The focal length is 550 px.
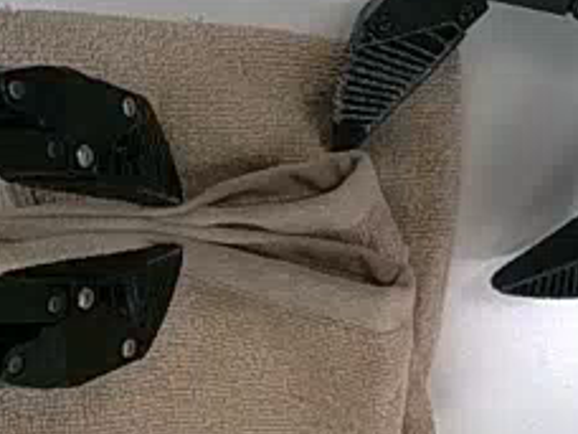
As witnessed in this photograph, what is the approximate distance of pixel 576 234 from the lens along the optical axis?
0.693 ft

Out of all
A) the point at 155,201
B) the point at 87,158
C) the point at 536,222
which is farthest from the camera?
the point at 536,222

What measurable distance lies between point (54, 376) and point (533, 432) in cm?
24.1

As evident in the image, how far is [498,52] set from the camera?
0.689 ft

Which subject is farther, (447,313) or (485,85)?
(447,313)

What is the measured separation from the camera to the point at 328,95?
206mm

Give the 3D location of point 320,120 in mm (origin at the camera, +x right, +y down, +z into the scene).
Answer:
(13, -36, 207)

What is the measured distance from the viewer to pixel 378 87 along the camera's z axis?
18.5 centimetres

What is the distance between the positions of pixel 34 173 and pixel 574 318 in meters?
0.236

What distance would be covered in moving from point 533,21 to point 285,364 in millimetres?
168

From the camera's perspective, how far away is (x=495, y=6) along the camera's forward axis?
8.04 inches

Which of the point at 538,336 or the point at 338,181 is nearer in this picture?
the point at 338,181

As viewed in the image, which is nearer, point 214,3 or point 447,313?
point 214,3

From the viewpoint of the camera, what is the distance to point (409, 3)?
16.2 cm

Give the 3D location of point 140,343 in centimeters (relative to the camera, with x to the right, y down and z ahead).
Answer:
(-4.3, 3.8, 17.1)

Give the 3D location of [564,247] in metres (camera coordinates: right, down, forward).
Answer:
(0.113, 0.012, 0.213)

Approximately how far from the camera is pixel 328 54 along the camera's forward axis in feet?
0.668

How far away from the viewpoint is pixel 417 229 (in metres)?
0.215

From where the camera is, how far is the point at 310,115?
0.678ft

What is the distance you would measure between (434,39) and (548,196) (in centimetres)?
10.6

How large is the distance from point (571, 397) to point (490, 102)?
0.540 ft

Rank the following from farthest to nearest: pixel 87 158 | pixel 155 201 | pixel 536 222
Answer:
pixel 536 222 → pixel 155 201 → pixel 87 158

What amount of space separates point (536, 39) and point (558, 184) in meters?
0.064
